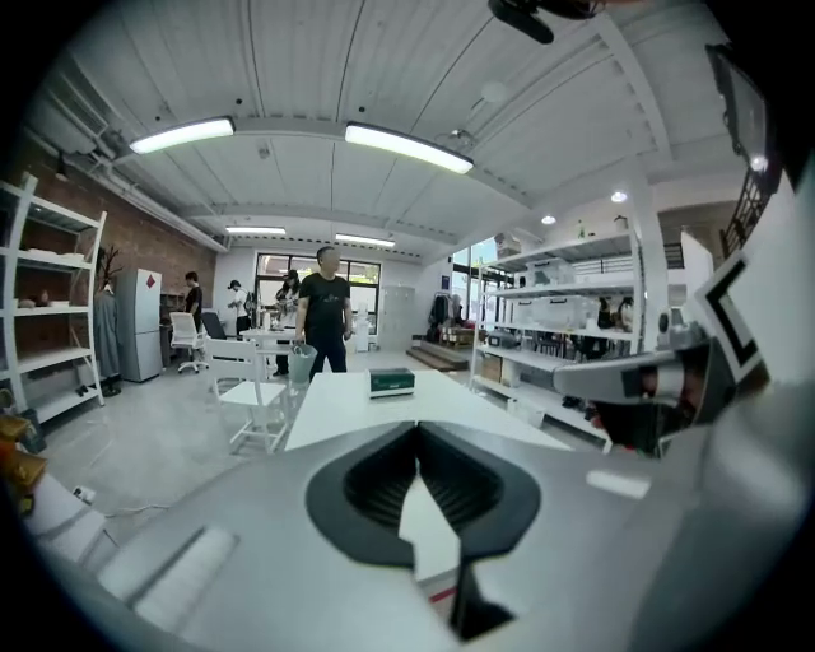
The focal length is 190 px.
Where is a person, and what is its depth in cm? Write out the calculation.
Location: (325, 312)
Edge pixels: (298, 313), (352, 313)
Apparent size = 352 − 298 = 54 px
Physical size ≈ 48.7 cm
Depth = focal length × physical size / apparent size = 190 × 48.7 / 54 = 171.4 cm
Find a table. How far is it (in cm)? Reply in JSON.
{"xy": [334, 405], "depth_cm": 52.3}
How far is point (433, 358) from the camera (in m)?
4.019
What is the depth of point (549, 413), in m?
1.543
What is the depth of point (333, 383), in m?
0.684
